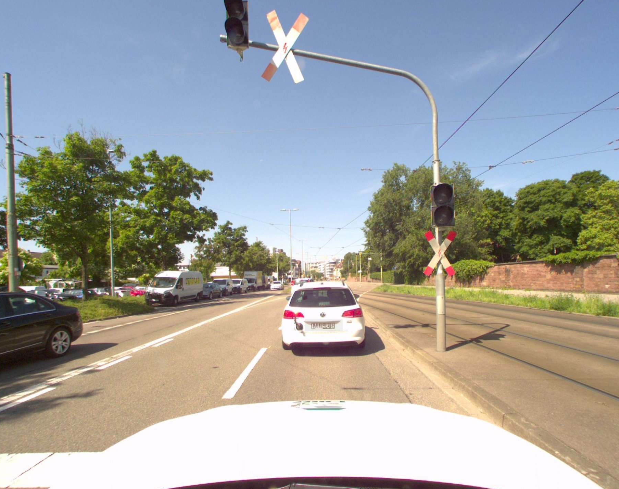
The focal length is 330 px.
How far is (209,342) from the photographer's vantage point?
8103 mm

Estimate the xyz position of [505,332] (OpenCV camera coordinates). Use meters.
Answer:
(4.72, 2.11, 7.80)

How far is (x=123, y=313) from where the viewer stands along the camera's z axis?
17.2m

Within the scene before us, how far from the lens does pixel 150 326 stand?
11799 millimetres

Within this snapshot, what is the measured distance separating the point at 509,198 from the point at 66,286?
9095 centimetres

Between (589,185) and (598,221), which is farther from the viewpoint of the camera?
(589,185)

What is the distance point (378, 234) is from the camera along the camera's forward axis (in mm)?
51339

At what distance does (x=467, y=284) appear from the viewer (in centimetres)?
3143

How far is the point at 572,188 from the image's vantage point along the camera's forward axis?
234 ft

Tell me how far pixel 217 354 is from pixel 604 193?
78938 mm

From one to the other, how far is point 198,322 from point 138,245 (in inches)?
633

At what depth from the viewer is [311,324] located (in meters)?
5.95

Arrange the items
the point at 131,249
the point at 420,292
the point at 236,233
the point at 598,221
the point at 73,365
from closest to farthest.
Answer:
the point at 73,365
the point at 420,292
the point at 131,249
the point at 236,233
the point at 598,221

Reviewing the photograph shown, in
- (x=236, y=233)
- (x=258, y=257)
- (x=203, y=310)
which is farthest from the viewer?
(x=258, y=257)

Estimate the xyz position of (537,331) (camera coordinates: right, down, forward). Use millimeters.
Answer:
(5472, 2070, 7753)

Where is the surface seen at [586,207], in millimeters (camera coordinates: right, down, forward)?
(60436, -7765, 72748)

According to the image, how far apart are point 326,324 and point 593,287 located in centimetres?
1848

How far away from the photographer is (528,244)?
71071 millimetres

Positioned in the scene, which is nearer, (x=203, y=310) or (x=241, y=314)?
(x=241, y=314)

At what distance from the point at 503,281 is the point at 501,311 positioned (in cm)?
1560

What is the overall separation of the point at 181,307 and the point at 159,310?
174cm

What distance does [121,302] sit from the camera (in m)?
20.2

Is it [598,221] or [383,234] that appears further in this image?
[598,221]
